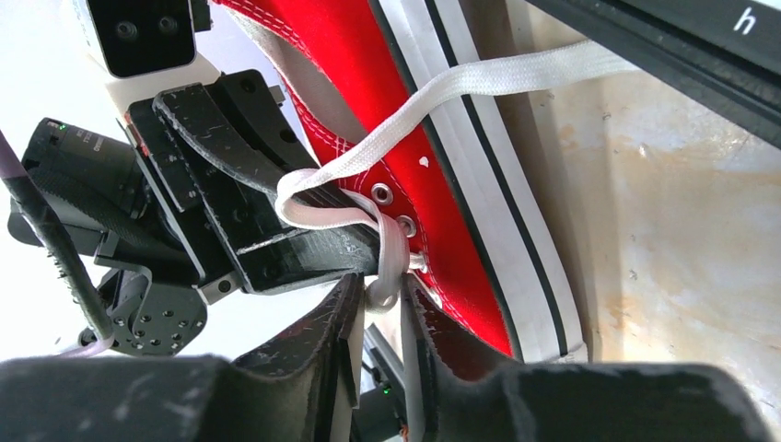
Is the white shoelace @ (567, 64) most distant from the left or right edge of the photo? Left
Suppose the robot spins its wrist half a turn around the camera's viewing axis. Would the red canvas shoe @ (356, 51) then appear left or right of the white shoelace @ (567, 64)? Right
